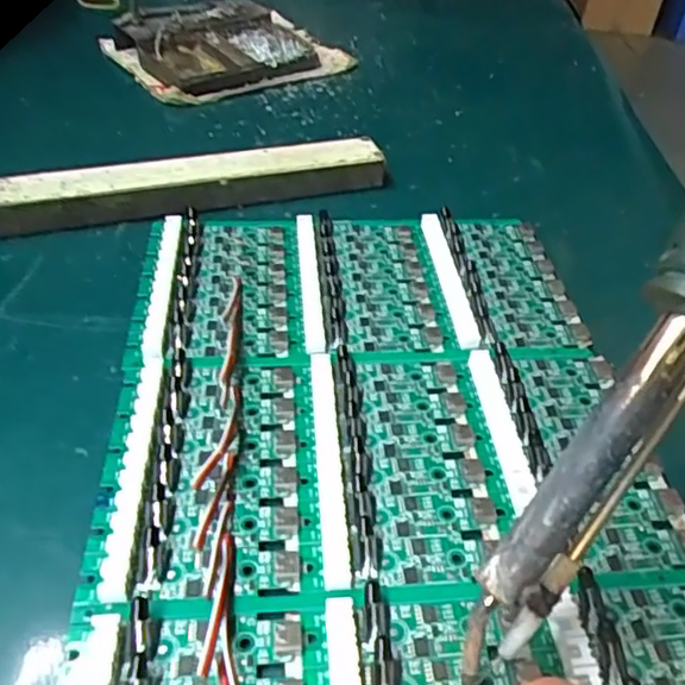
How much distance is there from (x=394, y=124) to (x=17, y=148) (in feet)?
0.82

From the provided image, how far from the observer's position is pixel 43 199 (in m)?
0.33

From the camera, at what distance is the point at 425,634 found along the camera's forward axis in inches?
7.51

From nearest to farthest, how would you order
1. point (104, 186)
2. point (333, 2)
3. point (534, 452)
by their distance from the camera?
point (534, 452)
point (104, 186)
point (333, 2)

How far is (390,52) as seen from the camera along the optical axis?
0.55 metres

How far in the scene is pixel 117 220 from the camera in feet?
1.13

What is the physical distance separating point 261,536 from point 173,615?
0.113 feet

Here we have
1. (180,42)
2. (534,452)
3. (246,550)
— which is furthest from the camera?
(180,42)

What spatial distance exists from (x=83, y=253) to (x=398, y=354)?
160 mm

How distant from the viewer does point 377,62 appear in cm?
53.5

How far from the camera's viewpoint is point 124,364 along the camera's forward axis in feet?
0.88

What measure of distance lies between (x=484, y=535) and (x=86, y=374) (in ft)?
0.53

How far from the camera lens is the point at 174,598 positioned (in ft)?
0.64

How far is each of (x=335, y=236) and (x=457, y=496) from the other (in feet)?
0.52

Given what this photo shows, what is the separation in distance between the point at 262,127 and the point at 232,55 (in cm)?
8.7

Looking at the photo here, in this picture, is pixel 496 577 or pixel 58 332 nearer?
pixel 496 577

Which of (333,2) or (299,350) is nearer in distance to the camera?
(299,350)

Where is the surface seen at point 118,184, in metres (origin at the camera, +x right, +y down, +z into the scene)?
(-0.110, -0.077, 0.339)

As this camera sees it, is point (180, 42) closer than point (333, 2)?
Yes

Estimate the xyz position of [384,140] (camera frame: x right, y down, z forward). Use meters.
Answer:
(0.027, -0.127, 0.434)

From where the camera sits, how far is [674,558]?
0.21 meters

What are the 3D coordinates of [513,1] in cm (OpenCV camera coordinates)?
(16.8, -33.5, 67.4)

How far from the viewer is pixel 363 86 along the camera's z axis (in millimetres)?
496
